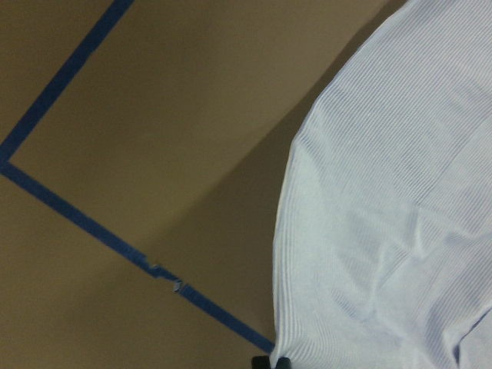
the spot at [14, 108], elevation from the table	0.0 centimetres.
